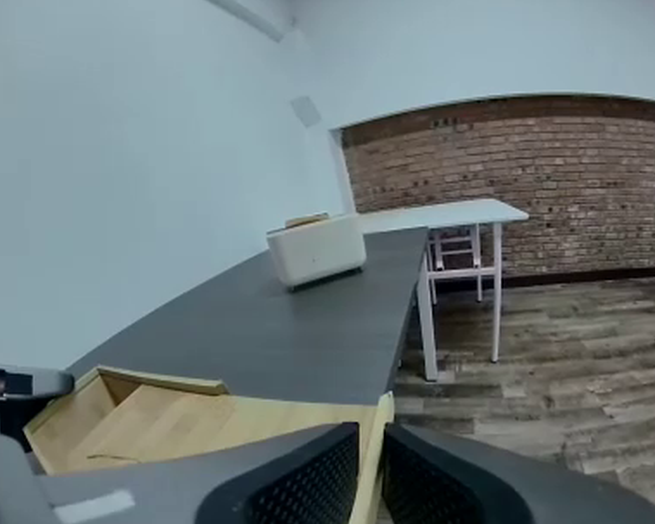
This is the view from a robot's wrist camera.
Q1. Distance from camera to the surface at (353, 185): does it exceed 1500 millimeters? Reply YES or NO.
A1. YES

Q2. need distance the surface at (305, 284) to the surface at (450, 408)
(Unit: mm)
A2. 819 millimeters

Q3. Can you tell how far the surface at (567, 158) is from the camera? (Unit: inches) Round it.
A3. 50 inches

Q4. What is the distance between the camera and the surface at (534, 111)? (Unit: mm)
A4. 1290 millimeters

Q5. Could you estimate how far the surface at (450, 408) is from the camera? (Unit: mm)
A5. 878 millimeters

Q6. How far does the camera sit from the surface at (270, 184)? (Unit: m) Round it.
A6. 1.39 meters

